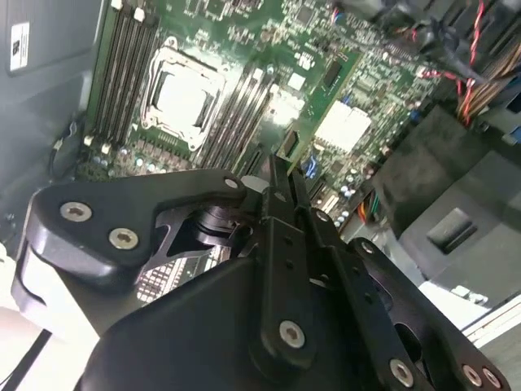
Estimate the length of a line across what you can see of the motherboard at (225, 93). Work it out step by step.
True size ≈ 31.9 cm
Edges: (95, 70), (402, 126)
Apparent size = sqrt((402 - 95)^2 + (126 - 70)^2) = 312 px
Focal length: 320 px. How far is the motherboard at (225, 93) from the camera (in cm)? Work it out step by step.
Depth = focal length * true size / apparent size = 320 * 31.9 / 312 = 32.7 cm
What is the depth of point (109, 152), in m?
0.37
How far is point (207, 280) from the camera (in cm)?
7.7
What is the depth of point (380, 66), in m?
0.30
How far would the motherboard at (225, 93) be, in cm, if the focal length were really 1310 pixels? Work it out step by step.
Depth = focal length * true size / apparent size = 1310 * 31.9 / 312 = 133.9 cm
